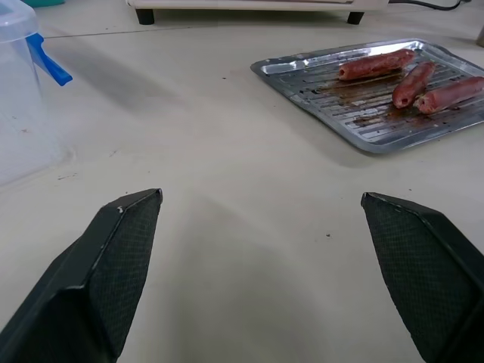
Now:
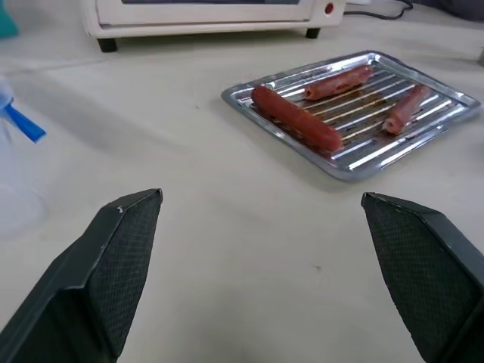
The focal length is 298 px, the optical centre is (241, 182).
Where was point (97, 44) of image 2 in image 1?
[135, 15]
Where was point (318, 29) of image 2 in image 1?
[362, 14]
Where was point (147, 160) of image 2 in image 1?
[169, 121]
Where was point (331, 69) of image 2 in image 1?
[370, 52]
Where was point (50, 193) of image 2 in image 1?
[72, 141]
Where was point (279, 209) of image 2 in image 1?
[296, 178]
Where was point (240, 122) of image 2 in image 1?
[267, 94]
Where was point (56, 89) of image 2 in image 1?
[91, 52]
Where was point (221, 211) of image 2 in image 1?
[235, 173]
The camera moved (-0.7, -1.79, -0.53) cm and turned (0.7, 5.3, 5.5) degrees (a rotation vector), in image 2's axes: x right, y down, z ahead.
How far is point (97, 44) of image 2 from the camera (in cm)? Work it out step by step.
Same point in image 1: (135, 15)
Lens distortion: small
Corrected for the turn = (135, 15) rotated by (-0.7, -5.3, -5.5) degrees = (87, 26)
Disparity in y = 26 - 44 = -18 px
Pixels from centre = 26 - 182 = -156 px
Depth = (focal length · move down - pixels from centre · move ahead) / disparity = (298 · (-1.79) - (-156) · (-0.53)) / (-18) = (-533.42 - 82.68) / (-18) = -616.1 / (-18) = 34.2 cm
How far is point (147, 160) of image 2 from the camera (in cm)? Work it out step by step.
Same point in image 1: (169, 121)
Lens distortion: small
Corrected for the turn = (169, 121) rotated by (-0.7, -5.3, -5.5) degrees = (134, 132)
Disparity in y = 132 - 160 = -28 px
Pixels from centre = 132 - 182 = -50 px
Depth = (focal length · move down - pixels from centre · move ahead) / disparity = (298 · (-1.79) - (-50) · (-0.53)) / (-28) = (-533.42 - 26.5) / (-28) = -559.92 / (-28) = 20.0 cm
